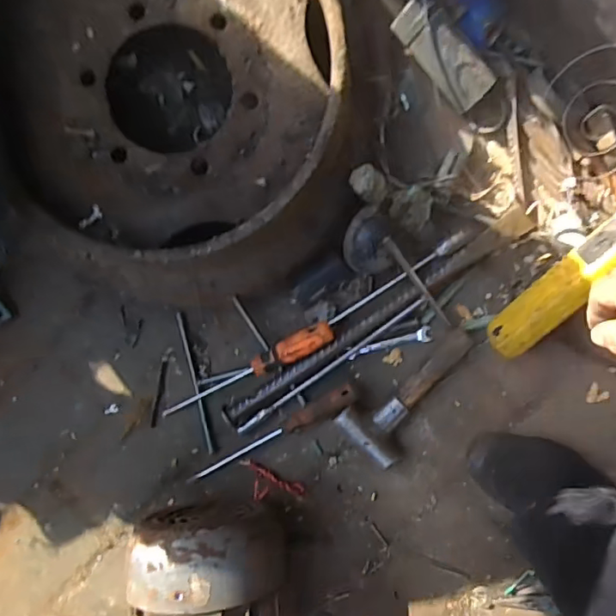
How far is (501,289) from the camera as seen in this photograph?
27.21 inches

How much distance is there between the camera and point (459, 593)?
2.178 ft

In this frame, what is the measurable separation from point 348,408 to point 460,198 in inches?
11.70

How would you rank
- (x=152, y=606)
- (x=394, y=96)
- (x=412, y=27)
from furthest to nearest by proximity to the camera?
(x=394, y=96) → (x=412, y=27) → (x=152, y=606)

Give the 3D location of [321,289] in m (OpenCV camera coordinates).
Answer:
(0.021, -0.019, 0.695)

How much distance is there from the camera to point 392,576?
67.8 centimetres

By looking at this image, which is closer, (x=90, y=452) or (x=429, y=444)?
(x=429, y=444)

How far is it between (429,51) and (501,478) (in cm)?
50.7

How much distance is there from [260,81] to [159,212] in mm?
180

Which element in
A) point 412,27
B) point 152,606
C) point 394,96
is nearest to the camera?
point 152,606

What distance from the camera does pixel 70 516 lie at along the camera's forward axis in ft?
2.544

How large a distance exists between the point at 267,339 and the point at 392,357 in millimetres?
165

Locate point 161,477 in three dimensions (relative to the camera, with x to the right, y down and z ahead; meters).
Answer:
(-0.197, 0.236, 0.749)

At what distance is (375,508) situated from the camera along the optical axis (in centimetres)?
69.0

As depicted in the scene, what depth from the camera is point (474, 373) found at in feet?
2.245

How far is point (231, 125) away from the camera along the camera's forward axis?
2.136 ft

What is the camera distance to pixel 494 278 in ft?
2.270

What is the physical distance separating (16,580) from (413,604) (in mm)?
571

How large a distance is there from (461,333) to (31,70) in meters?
0.549

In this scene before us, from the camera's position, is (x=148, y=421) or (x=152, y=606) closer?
(x=152, y=606)

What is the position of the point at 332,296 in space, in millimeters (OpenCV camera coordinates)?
(36, -10, 713)

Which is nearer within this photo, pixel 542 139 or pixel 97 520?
pixel 542 139

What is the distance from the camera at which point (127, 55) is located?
0.794 metres
